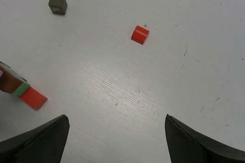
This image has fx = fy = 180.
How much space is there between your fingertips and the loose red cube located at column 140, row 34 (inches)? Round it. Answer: 12
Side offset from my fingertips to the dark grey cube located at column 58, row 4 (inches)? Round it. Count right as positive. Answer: -6
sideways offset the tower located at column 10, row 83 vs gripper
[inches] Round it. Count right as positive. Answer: -7
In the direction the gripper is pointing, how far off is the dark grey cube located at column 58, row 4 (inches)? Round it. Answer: 13
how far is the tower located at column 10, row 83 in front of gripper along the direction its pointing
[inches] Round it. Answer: 5
